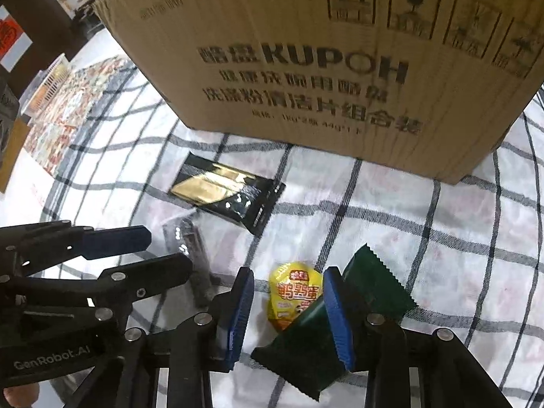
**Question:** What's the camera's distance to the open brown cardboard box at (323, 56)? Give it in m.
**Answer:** 0.088 m.

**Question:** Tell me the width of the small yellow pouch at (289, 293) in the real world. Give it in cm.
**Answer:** 3.8 cm.

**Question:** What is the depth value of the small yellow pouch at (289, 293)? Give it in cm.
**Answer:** 12.9 cm.

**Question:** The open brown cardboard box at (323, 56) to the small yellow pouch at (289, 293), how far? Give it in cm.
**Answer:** 12.0 cm.

